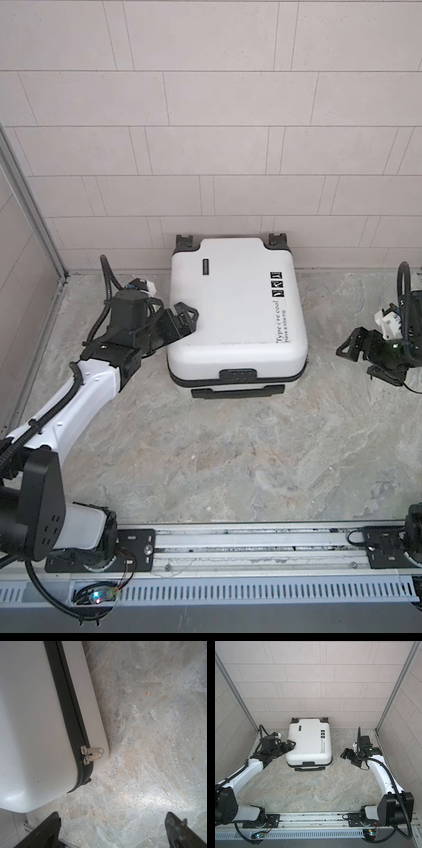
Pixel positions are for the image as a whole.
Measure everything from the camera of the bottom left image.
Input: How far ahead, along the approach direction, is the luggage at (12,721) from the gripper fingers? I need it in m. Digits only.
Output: 0.060
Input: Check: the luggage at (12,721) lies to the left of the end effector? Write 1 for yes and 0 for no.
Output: 1
